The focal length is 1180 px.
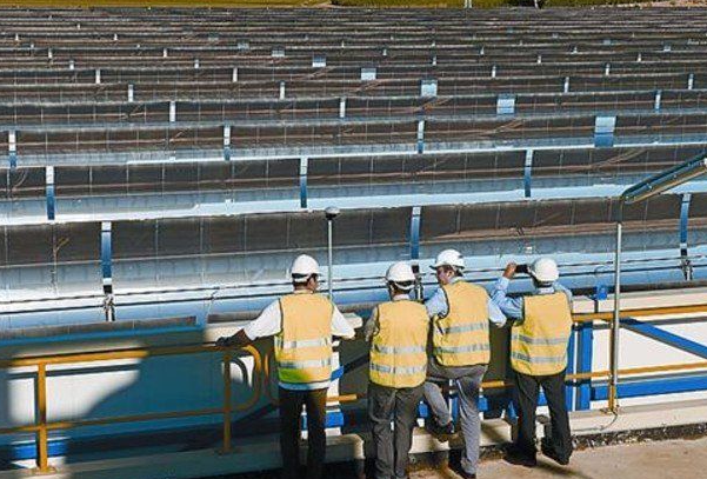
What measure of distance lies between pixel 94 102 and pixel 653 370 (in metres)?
8.83

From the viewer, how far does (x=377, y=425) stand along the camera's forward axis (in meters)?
7.59

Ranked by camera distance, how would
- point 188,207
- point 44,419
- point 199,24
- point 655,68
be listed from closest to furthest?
point 44,419, point 188,207, point 655,68, point 199,24

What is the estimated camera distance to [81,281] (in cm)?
983

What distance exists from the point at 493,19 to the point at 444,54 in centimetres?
1154

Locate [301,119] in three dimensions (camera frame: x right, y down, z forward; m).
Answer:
(-0.68, -1.58, 15.48)

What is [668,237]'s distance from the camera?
11.4 metres

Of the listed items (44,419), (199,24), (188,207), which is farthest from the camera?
(199,24)

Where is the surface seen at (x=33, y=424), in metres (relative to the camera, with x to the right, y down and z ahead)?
(-2.11, 1.22, 7.78)

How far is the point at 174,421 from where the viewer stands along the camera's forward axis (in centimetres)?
813

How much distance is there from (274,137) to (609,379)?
639 cm

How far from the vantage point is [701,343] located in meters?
9.06

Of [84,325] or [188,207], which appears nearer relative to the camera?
[84,325]

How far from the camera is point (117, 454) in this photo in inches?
317

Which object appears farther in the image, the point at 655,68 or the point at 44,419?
the point at 655,68

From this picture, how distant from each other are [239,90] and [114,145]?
4.49 metres

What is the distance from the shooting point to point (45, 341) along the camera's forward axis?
7670 mm

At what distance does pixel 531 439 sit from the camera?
26.7ft

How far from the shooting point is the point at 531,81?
18.1 m

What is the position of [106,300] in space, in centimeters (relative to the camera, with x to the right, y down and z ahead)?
(-196, 48, 935)

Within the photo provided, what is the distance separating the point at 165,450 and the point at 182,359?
25.7 inches

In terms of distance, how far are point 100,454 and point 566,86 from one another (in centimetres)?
1221

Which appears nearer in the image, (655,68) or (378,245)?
(378,245)
